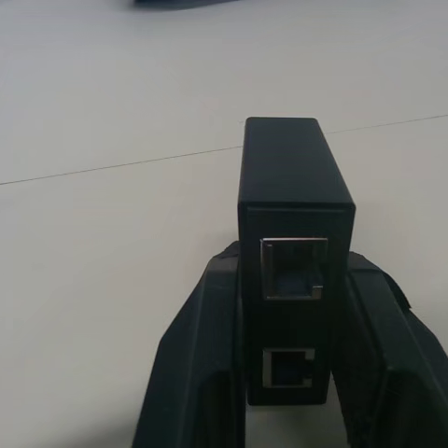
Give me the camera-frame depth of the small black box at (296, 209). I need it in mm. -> 67mm.
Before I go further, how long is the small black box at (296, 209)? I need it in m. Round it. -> 0.07m.
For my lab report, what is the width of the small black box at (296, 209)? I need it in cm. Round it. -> 2cm.
